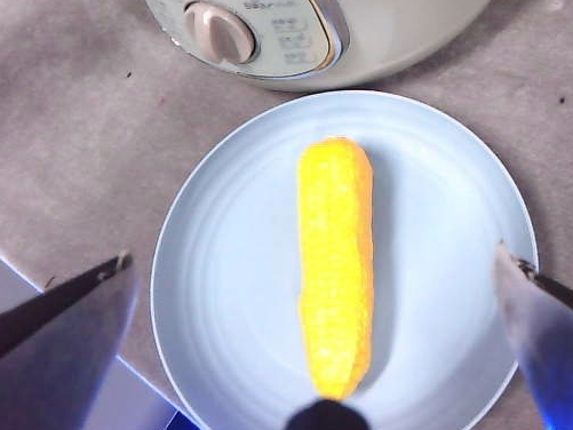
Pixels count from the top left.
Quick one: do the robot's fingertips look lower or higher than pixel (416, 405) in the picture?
The robot's fingertips are higher in the picture.
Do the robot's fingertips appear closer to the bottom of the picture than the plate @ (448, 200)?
Yes.
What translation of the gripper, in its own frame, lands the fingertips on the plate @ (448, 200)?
It's 7.2 centimetres right, 4.7 centimetres down and 14.2 centimetres forward in the gripper's frame.
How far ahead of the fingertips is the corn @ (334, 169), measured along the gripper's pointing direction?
12.9 centimetres from the fingertips.
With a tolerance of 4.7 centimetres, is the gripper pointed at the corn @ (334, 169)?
yes
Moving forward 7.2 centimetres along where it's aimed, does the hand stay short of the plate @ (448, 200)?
yes
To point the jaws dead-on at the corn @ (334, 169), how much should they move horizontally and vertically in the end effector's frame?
The alignment correction needed for the corn @ (334, 169) in the gripper's frame is 0.8 centimetres right and 2.4 centimetres down.
